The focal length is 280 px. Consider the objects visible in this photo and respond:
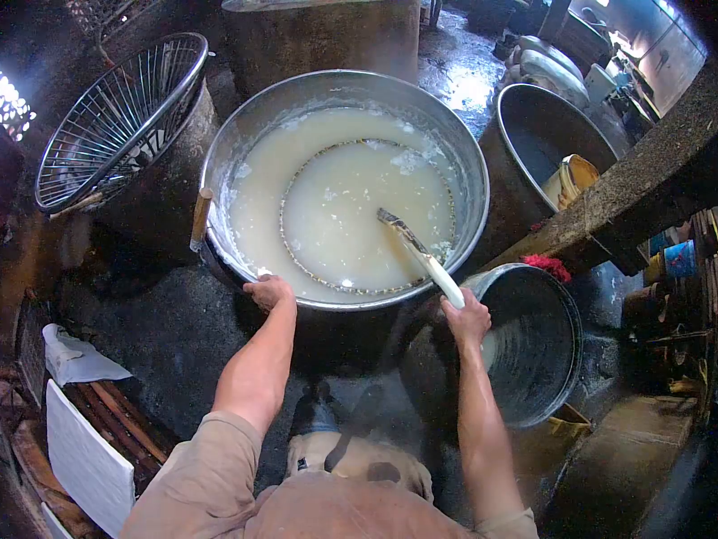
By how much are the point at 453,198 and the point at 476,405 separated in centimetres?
63.5

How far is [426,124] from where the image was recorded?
84.8 cm

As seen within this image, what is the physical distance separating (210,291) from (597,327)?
2.423m

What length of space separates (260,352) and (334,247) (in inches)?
18.26

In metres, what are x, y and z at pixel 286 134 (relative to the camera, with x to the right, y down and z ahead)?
(-0.250, -0.476, 0.868)

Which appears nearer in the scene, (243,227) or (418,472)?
(418,472)

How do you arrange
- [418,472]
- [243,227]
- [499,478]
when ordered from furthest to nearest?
[243,227] > [418,472] > [499,478]

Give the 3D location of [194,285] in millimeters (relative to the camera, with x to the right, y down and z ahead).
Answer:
(-861, 84, 1272)

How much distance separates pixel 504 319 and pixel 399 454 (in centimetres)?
84.9

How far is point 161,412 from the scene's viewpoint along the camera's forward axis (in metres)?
0.876

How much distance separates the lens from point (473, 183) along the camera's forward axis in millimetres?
733

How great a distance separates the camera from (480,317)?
0.489 m

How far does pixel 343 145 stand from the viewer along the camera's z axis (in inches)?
33.92

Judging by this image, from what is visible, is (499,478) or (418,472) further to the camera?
(418,472)

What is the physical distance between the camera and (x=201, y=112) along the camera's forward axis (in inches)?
29.63

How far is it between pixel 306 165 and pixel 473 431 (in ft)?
2.755

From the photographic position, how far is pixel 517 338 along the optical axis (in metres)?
0.995

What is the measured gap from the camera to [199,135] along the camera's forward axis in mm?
771

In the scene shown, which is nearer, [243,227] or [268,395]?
[268,395]

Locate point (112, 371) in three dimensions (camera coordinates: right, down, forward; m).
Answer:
(-1.132, 0.472, 0.826)

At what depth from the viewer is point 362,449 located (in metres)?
0.504

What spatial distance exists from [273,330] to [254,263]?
0.404m

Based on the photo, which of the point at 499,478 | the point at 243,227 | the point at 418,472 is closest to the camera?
the point at 499,478
